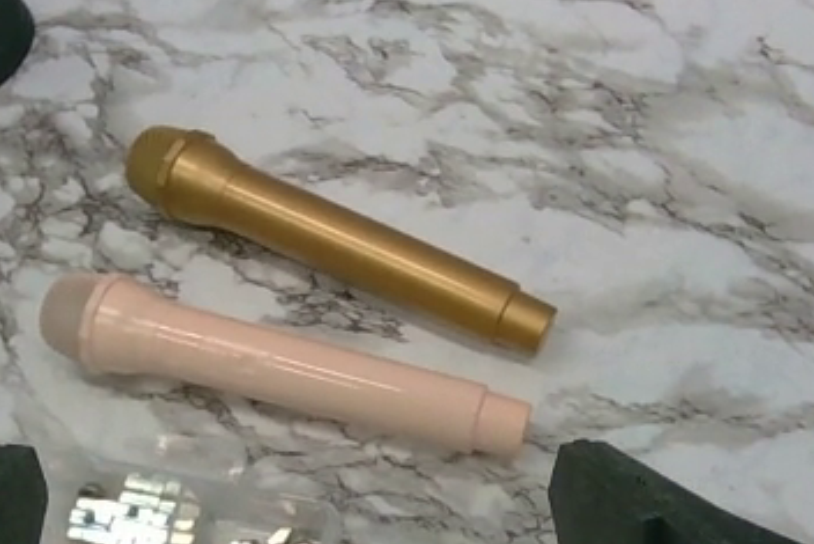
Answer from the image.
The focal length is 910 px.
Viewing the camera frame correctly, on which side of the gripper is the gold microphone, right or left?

Left.

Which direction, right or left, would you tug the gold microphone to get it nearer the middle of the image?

Right.

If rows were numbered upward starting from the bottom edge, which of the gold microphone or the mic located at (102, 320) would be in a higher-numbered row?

The gold microphone.

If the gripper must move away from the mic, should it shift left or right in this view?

Right.

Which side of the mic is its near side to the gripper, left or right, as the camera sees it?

Right.

